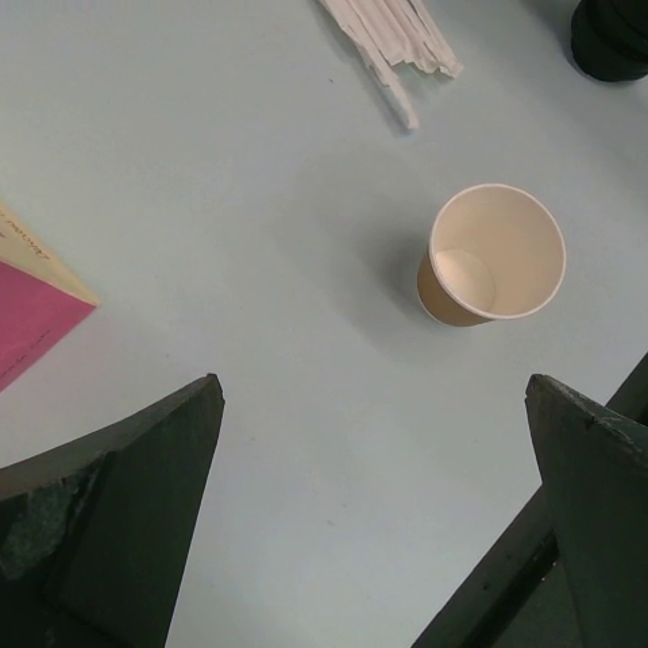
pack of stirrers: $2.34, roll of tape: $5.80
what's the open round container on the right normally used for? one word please drinking
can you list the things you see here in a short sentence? there's a paper cup, some thin paper-wrapped sticks, a pink and yellow printed item, a black object and dark gripper fingers.
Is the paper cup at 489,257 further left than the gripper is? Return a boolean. False
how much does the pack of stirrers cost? the pack of stirrers costs $2.34.
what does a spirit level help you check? it helps you check whether a surface is perfectly horizontal or vertical.
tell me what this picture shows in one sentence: it's a view down at a pale grey surface from between two dark gripper fingers, with a tan paper cup on the right and a few other items near the edges.
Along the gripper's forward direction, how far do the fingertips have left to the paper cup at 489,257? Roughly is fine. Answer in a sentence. The forward offset of the paper cup at 489,257 from the gripper's fingertips along the gripper's axis is 22 centimetres.
